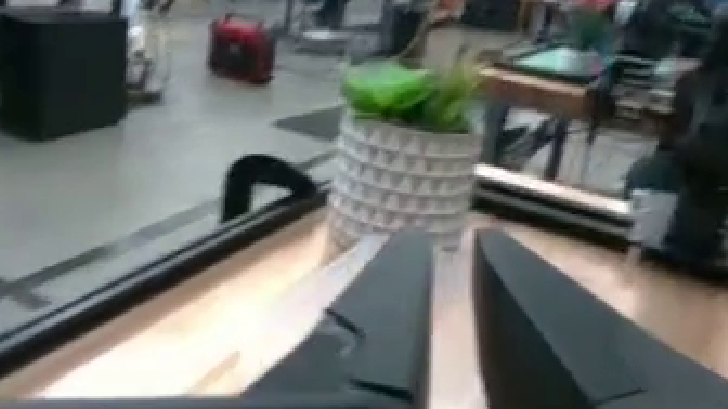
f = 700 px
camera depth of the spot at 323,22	549.2 cm
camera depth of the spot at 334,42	552.5 cm
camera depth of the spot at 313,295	55.4 cm
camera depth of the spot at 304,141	381.0 cm
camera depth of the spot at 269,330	50.4 cm
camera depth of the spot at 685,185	68.8 cm
